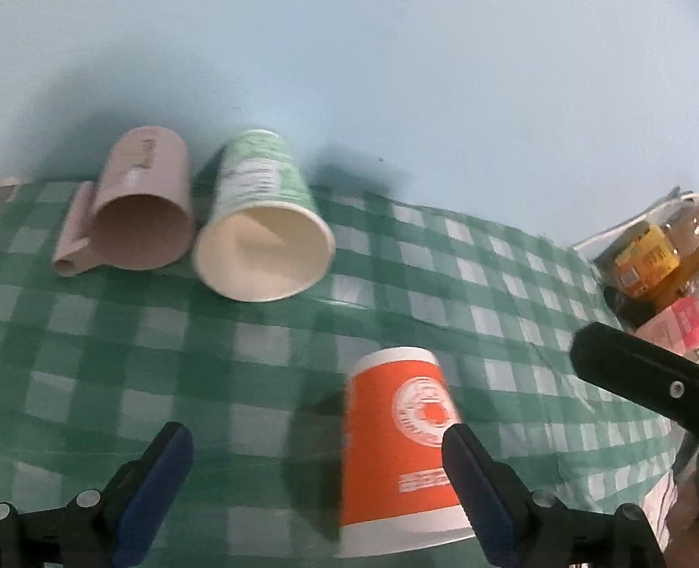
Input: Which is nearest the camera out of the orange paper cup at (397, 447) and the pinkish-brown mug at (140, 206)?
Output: the orange paper cup
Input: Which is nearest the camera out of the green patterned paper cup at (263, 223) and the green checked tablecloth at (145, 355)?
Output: the green checked tablecloth
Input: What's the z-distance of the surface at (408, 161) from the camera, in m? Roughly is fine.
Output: 0.34 metres
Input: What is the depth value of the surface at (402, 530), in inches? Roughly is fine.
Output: 5 inches
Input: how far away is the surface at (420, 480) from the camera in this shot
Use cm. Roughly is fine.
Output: 14 centimetres
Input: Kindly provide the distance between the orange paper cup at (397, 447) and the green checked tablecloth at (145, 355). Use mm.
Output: 160 millimetres
